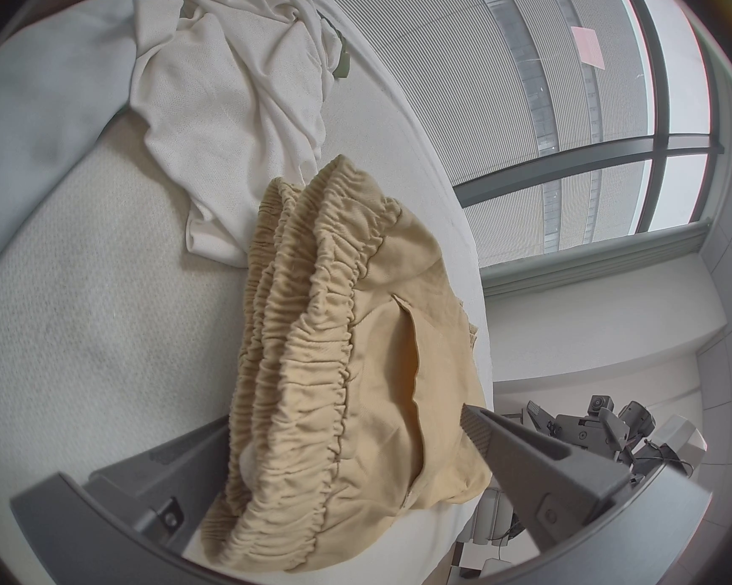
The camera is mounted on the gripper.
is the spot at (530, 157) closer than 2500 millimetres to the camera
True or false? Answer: True.
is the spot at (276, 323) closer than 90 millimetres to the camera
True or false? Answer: True.
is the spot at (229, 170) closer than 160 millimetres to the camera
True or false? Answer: True.
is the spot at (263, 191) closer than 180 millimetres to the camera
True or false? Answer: True.
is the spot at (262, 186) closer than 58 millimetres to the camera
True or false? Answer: False.
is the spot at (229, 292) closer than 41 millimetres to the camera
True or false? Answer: False.
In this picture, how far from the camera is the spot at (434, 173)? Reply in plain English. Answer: 589 millimetres from the camera.
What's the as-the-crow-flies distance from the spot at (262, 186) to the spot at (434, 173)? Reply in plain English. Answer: roughly 633 millimetres
